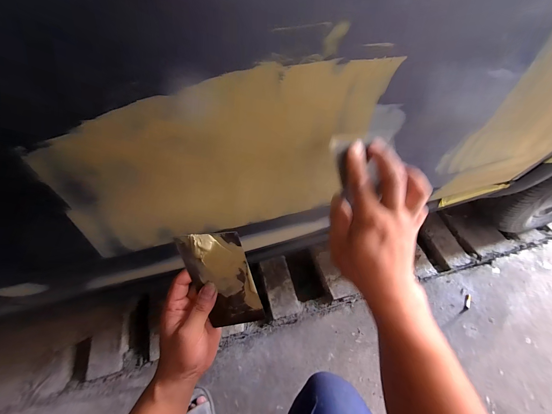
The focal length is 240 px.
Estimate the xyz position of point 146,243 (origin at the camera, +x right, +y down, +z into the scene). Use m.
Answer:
(-0.170, 0.048, 0.317)

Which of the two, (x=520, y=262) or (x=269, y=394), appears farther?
(x=520, y=262)

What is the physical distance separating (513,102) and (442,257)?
2.720 ft

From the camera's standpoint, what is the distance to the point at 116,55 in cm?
34.1

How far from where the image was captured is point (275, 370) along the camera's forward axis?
0.733 m

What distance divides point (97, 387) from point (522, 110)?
3.984ft

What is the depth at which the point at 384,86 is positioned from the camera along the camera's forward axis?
248 millimetres

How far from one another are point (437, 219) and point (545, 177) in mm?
423

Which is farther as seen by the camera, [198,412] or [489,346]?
[489,346]

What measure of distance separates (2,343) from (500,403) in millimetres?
1490

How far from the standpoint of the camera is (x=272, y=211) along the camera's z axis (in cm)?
35.4

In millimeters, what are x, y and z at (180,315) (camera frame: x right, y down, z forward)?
(-113, 128, 286)

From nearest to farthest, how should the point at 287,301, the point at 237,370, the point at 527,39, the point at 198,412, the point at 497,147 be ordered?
the point at 527,39, the point at 497,147, the point at 198,412, the point at 237,370, the point at 287,301

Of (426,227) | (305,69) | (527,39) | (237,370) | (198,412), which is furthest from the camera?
(426,227)

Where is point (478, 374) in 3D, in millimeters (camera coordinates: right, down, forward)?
(586, 485, 700)

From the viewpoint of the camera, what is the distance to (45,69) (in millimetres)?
256

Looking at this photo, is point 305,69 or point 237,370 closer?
point 305,69

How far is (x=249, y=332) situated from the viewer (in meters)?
0.819

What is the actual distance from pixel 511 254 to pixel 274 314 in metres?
0.977

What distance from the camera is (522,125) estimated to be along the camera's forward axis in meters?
0.404

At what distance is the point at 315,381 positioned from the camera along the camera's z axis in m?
0.512

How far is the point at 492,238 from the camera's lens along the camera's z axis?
3.386 ft

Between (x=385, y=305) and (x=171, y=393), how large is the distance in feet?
0.829
